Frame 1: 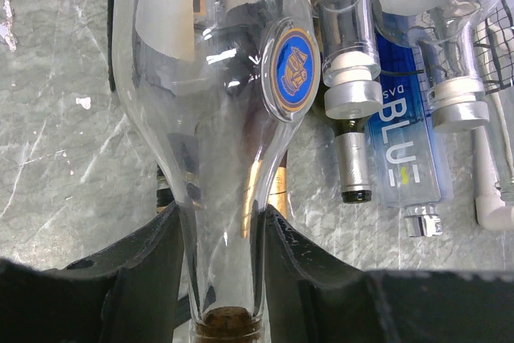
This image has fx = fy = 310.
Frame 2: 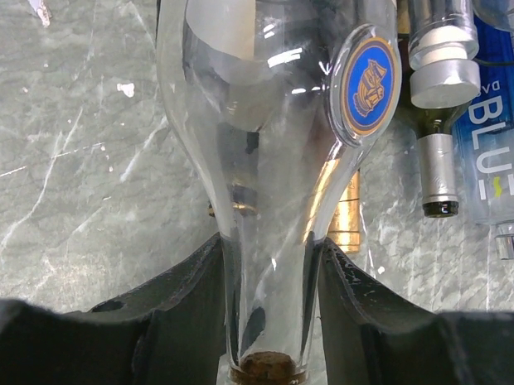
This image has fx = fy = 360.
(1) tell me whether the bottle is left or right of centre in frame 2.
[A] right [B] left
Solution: A
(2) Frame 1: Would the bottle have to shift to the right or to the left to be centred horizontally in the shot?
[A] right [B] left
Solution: B
